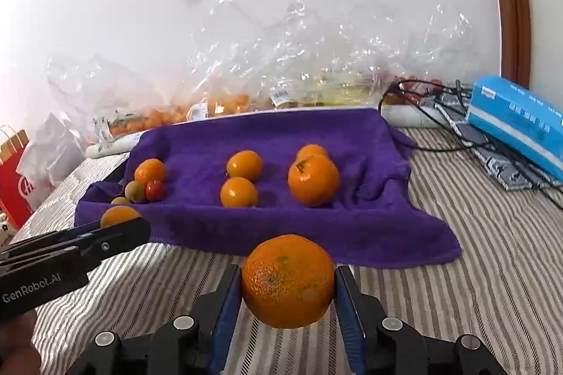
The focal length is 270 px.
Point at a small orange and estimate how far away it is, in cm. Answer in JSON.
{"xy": [237, 193], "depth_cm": 22.3}
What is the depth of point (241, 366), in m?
0.132
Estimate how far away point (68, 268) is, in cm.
8.8
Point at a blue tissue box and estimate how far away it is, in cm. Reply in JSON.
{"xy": [505, 110], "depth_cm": 21.6}
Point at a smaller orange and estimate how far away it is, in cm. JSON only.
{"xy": [152, 169], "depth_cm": 29.3}
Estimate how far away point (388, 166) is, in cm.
19.9
